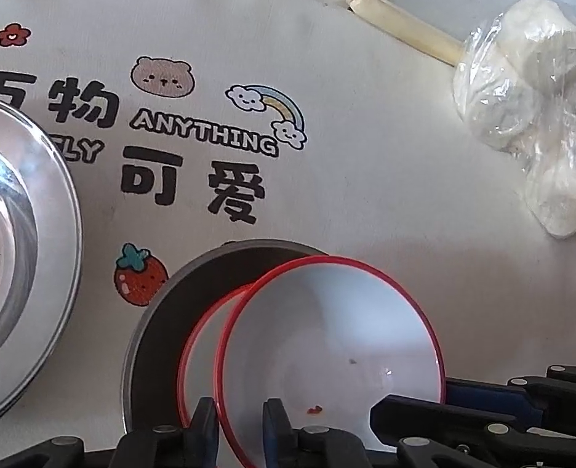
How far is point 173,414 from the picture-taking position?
143 mm

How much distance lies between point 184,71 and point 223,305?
18.0 centimetres

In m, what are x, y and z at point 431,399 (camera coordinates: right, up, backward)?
(0.056, -0.061, -0.162)

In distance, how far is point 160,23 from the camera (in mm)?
281

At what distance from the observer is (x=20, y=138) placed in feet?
0.580

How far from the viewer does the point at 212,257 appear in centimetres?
17.4

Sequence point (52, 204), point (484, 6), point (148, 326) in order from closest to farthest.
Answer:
point (148, 326) → point (52, 204) → point (484, 6)

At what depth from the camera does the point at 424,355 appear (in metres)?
0.168

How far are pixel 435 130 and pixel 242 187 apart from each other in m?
0.195

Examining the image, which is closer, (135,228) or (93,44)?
(135,228)

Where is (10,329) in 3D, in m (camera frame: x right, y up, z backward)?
(-0.111, -0.035, -0.157)

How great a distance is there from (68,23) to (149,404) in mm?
242

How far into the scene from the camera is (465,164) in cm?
36.7

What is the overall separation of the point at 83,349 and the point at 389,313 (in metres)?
0.132

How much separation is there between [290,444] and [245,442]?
35 millimetres

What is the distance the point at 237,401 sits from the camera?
0.451ft

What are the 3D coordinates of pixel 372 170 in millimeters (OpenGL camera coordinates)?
(58, 44, -310)

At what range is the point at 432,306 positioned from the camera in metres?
0.288

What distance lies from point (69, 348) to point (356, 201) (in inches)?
7.53

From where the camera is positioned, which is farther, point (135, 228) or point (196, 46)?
point (196, 46)

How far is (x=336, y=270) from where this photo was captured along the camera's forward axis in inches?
6.53

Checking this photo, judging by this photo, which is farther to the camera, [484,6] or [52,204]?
[484,6]

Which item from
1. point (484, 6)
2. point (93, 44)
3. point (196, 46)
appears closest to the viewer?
point (93, 44)
